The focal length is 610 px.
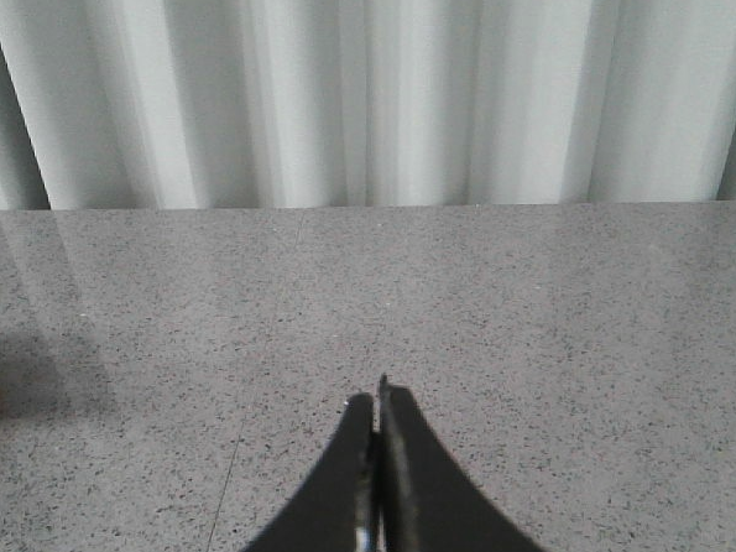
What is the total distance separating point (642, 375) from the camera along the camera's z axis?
1.368 feet

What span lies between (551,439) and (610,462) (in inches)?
1.34

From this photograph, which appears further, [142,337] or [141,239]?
[141,239]

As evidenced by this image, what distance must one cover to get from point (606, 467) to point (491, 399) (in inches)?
3.12

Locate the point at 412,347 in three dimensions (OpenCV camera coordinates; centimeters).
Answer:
(3.3, 5.2, 44.8)

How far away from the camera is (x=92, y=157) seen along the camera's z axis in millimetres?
661

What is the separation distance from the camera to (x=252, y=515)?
0.328 metres

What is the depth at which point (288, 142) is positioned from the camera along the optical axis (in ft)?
2.099

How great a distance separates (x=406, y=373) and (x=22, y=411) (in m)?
0.253

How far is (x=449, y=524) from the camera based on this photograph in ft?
0.234

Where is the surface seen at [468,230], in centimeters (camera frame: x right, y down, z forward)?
(10.0, -4.5, 60.8)

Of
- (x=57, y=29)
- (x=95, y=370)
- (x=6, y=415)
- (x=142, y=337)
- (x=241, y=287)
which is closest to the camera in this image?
(x=6, y=415)

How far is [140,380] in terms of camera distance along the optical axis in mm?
424

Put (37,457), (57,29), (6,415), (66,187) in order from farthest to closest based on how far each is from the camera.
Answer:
(66,187)
(57,29)
(6,415)
(37,457)

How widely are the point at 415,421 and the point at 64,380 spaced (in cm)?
39.5

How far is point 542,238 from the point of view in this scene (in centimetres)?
58.9

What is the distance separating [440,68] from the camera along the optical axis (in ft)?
1.954

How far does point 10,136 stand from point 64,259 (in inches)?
7.04

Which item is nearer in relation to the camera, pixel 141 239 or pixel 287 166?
pixel 141 239

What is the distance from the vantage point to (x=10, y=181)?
666 mm

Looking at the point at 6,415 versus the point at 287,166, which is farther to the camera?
the point at 287,166

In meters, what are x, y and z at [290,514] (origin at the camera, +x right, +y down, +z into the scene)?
(-0.009, 0.029, 0.075)

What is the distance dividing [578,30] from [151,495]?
52.5cm
